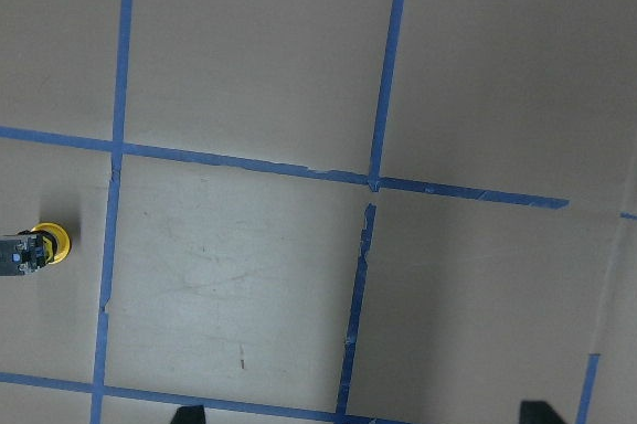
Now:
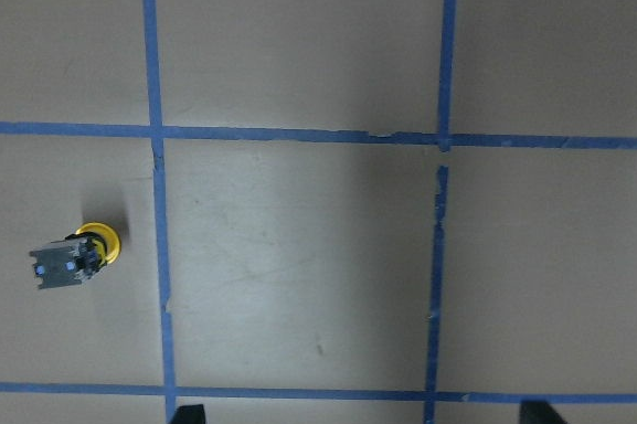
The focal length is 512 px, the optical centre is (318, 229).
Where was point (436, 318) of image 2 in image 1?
[352, 344]
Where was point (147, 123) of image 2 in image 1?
[109, 138]
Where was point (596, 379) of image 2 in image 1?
[499, 418]
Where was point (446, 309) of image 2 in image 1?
[364, 337]
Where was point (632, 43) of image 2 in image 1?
[543, 116]
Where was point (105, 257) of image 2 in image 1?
[53, 255]
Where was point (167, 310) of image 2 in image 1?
[105, 312]
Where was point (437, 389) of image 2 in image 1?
[347, 412]
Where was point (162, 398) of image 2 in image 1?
[89, 395]
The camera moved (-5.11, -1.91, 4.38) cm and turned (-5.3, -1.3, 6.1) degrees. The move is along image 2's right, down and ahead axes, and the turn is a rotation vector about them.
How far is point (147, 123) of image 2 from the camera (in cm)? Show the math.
Same point in image 1: (109, 138)
Lens distortion: small
Corrected for the turn = (109, 138) rotated by (5.3, 1.3, -6.1) degrees = (108, 112)
Parallax in x = 108 - 147 = -39 px
Pixels from centre = 108 - 318 = -210 px
Depth = (focal length × move right - pixels from centre × move ahead) / parallax = (512 × (-5.11) - (-210) × 4.38) / (-39) = (-2616.32 - (-919.8)) / (-39) = -1696.52 / (-39) = 43.5 cm
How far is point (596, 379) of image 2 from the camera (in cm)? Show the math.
Same point in image 1: (499, 418)
Lens distortion: small
Corrected for the turn = (499, 418) rotated by (5.3, 1.3, -6.1) degrees = (523, 347)
Parallax in x = 523 - 596 = -73 px
Pixels from centre = 523 - 318 = 205 px
Depth = (focal length × move right - pixels from centre × move ahead) / parallax = (512 × (-5.11) - 205 × 4.38) / (-73) = (-2616.32 - 897.9) / (-73) = -3514.22 / (-73) = 48.1 cm
